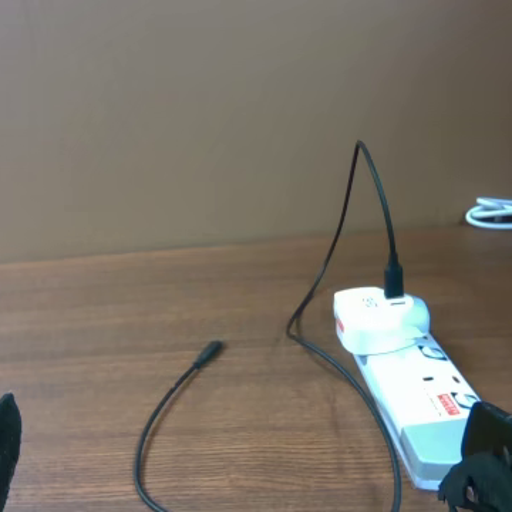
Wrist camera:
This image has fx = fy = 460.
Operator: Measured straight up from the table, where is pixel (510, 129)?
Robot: 0.117 m
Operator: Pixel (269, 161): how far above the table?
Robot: 0.104 m
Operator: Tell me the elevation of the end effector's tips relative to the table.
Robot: 0.183 m
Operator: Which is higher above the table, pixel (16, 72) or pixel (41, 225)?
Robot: pixel (16, 72)
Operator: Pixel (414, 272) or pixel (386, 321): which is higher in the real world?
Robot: pixel (386, 321)
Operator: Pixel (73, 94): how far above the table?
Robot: 0.209 m
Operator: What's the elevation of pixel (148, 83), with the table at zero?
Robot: 0.212 m
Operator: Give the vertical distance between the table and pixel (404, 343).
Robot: 0.034 m
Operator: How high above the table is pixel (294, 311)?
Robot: 0.000 m
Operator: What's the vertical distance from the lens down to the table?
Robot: 0.255 m
